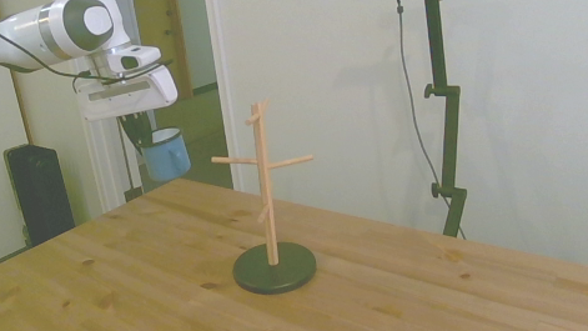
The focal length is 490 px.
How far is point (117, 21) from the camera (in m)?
0.86
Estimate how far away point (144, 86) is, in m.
0.88
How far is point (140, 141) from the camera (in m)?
0.94
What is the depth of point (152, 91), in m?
0.87
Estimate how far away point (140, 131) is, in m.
0.93
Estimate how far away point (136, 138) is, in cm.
93.3
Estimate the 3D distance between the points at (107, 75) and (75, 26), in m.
0.13
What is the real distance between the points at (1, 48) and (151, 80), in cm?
23.8
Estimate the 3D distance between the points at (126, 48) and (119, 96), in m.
0.09
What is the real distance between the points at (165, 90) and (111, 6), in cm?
17.1
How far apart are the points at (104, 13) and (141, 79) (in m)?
0.13
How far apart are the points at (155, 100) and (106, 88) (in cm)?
10.2
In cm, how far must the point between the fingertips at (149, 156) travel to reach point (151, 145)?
2.5
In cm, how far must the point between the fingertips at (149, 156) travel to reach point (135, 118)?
8.5
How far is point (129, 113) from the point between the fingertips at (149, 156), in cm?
9.5
